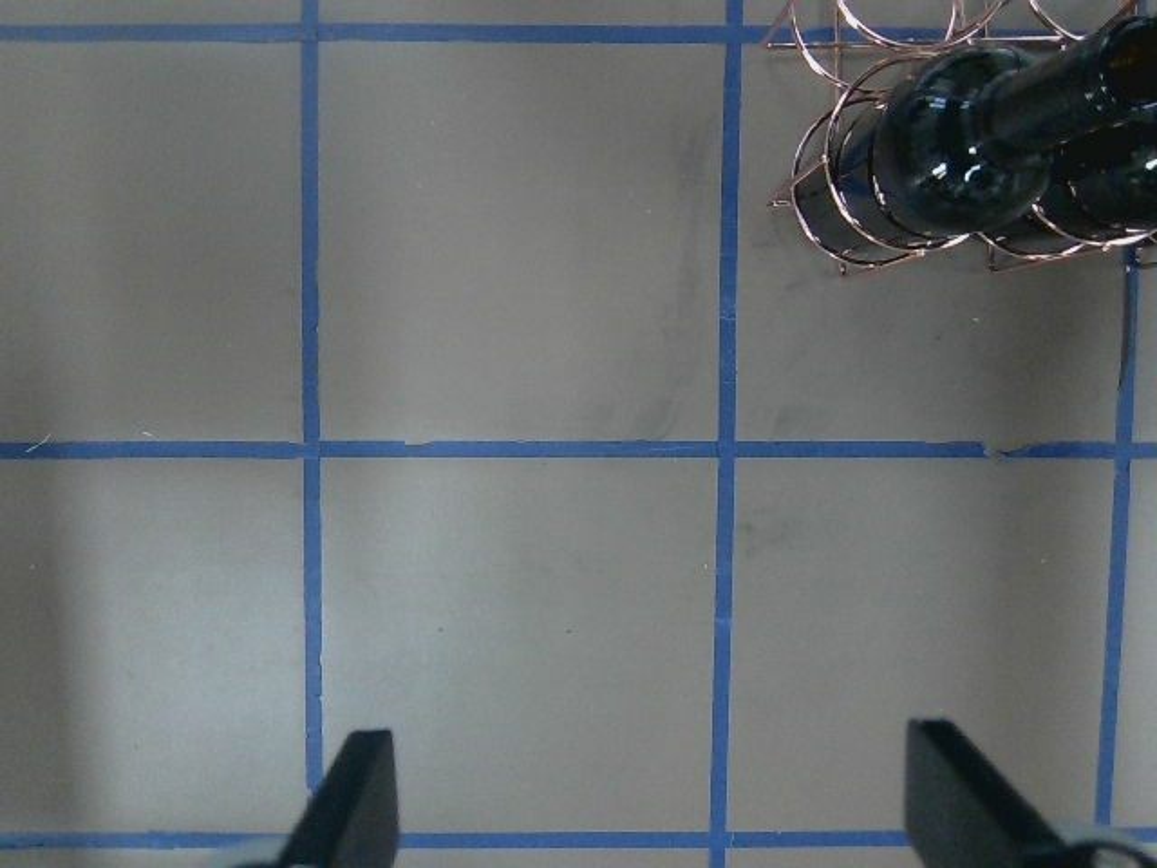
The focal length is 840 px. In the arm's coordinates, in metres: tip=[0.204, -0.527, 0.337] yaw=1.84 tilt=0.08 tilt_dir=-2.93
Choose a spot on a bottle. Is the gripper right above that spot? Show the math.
Bottle: at (950, 161)
Going straight down, the gripper lands at: (602, 527)
Error right in the image: about 0.129 m
Error up in the image: about 0.158 m
Image right, in the arm's axes = (cos(yaw), sin(yaw)) = (cos(1.84), sin(1.84)) = (-0.266, 0.964)
Image up, in the arm's axes = (-sin(yaw), cos(yaw)) = (-0.964, -0.266)
Move = error right * image right + error up * image up = 0.129 * (-0.266, 0.964) + 0.158 * (-0.964, -0.266) = (-0.187, 0.082) m
Goal = tip + move = (0.204, -0.527) + (-0.187, 0.082) = (0.017, -0.445) m
Length of the move = sqrt((-0.187)^2 + 0.082^2) = 0.204 m
Lined up (within 0.02 m)? 0.204 >= 0.02, so no
